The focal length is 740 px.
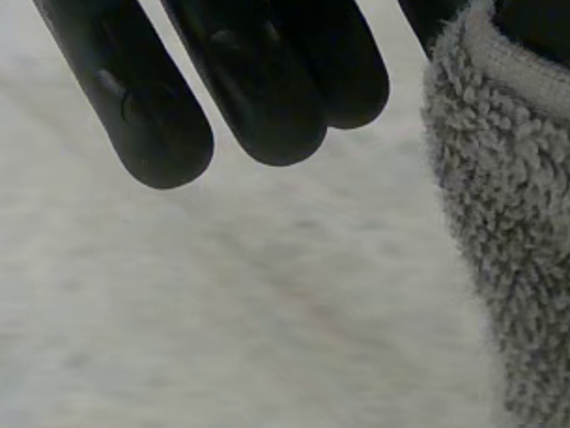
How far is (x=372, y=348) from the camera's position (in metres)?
0.636

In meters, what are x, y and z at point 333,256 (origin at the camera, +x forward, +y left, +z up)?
(0.662, -0.045, -0.038)

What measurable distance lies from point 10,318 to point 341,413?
0.920ft

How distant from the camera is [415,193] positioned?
2.256 ft

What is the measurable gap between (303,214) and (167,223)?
12.1 cm

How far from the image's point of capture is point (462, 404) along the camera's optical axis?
62.5 cm

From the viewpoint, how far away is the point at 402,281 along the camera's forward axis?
658 millimetres

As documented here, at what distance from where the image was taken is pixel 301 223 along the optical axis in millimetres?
671

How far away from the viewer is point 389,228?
0.674 metres

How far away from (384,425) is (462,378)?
8.0 centimetres

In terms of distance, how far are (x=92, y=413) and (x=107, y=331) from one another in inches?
2.55

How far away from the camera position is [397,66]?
0.733 meters

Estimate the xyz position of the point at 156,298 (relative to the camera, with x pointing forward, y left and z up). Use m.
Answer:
(0.640, 0.107, -0.070)

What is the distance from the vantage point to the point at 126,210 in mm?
665

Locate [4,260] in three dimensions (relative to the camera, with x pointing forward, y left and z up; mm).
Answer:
(643, 232, -38)

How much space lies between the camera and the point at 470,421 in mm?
620

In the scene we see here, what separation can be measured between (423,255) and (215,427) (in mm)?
232

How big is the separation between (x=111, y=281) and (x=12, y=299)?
3.10 inches
